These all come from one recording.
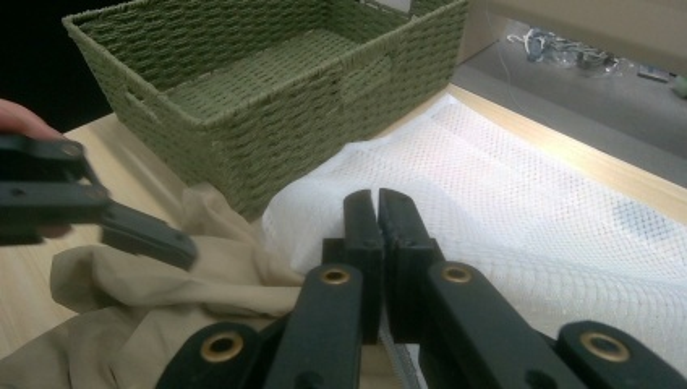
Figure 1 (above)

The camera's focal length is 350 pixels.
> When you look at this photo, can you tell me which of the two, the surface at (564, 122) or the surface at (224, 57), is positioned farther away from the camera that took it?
The surface at (564, 122)
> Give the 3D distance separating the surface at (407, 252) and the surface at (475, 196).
About 30.4 cm
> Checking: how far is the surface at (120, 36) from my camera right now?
About 39.3 cm
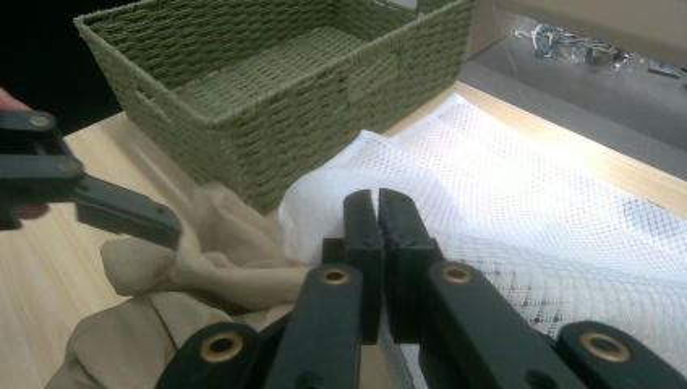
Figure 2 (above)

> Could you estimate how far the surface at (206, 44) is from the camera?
About 46.7 cm
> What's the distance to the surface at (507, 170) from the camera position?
About 38.0 cm
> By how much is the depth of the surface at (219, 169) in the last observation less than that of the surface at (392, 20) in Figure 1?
21.8 cm
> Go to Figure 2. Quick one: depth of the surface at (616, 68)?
About 169.5 cm
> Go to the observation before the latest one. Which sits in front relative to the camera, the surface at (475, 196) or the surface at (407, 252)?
The surface at (407, 252)
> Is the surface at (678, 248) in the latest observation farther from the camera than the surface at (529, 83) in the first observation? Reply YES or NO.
NO
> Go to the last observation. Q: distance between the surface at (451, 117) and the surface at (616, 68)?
About 180.7 cm
